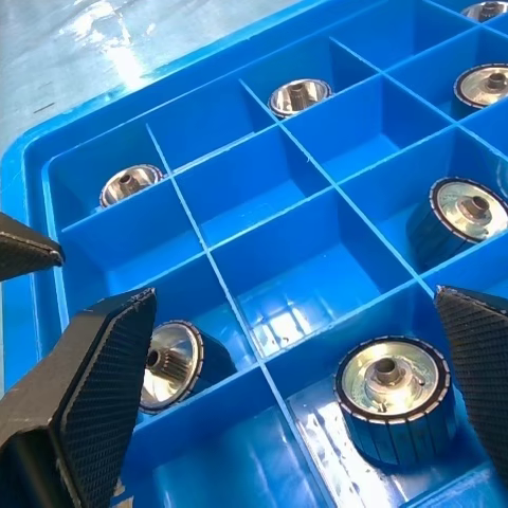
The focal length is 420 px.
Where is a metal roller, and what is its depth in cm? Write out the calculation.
Position in the image: (394, 391)
Endpoints: (379, 338), (418, 463)
Span in pixels = √((418 − 379)² + (463 − 338)²) = 131 px
Real span ≈ 3.6 cm
Depth = focal length × real span ÷ span in pixels = 420 × 3.6 ÷ 131 = 11.5 cm
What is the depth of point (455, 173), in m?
0.17
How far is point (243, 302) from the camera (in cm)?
17.7
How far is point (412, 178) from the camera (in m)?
0.17
